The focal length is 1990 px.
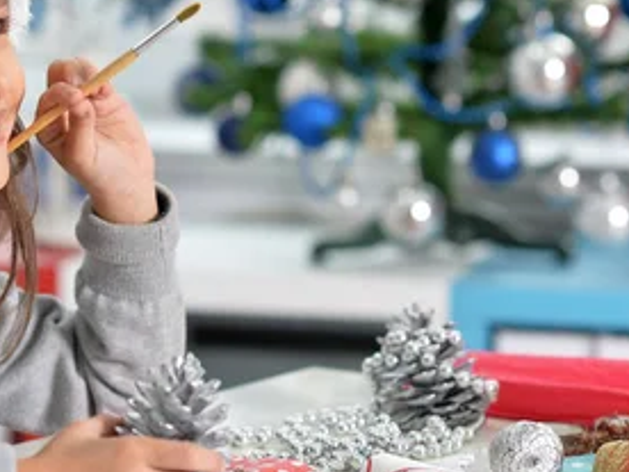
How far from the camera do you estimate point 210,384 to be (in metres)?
1.20

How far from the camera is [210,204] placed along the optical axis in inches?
128

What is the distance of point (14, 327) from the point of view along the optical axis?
1.46 meters

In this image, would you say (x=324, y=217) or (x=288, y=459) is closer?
(x=288, y=459)

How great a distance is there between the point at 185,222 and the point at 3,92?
1.86m

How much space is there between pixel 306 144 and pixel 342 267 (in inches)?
7.2

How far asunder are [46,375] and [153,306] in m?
0.09

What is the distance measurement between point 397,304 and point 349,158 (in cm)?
25

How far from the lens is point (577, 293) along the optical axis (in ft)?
8.71

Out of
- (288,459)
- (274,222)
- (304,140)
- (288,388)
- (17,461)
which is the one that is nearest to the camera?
(17,461)

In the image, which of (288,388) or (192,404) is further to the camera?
(288,388)

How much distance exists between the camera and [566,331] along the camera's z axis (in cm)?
267

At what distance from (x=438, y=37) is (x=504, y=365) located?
1275mm

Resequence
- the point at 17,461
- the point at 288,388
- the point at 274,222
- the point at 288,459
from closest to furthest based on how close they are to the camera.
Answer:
the point at 17,461
the point at 288,459
the point at 288,388
the point at 274,222

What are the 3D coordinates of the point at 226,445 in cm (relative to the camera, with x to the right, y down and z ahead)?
(-6, 14, 137)

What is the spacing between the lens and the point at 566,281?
2.71m

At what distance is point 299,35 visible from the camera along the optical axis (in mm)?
2971

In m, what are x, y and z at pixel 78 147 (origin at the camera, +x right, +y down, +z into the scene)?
(-0.17, -0.07, 1.46)

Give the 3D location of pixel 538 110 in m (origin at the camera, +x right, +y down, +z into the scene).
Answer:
(0.31, -0.17, 2.74)

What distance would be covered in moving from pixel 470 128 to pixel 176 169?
64 centimetres

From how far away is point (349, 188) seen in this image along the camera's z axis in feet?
9.16

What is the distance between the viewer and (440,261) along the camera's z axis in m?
2.80

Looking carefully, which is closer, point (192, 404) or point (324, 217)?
point (192, 404)
